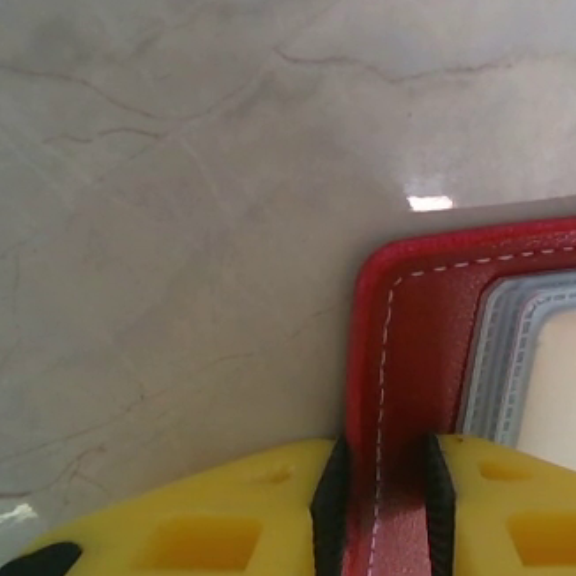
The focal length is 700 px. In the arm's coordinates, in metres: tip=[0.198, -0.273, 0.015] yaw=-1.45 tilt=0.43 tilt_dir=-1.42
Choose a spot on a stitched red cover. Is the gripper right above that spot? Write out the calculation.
Stitched red cover: at (421, 285)
Going straight down, the gripper lands at: (384, 469)
Gap right in the image ≈ 0.003 m
Gap up in the image ≈ 0.030 m
Image right, in the arm's axes = (cos(yaw), sin(yaw)) = (cos(-1.45), sin(-1.45)) = (0.121, -0.993)
Image up, in the arm's axes = (-sin(yaw), cos(yaw)) = (0.993, 0.121)
Move = gap right · image right + gap up · image up = 0.003 · (0.121, -0.993) + 0.030 · (0.993, 0.121) = (0.030, 0.001) m
New position = tip + move = (0.198, -0.273) + (0.030, 0.001) = (0.228, -0.272) m
Length of the move = √(0.030² + 0.001²) = 0.030 m
Lined up (within 0.02 m)? 0.030 ≥ 0.02, so no
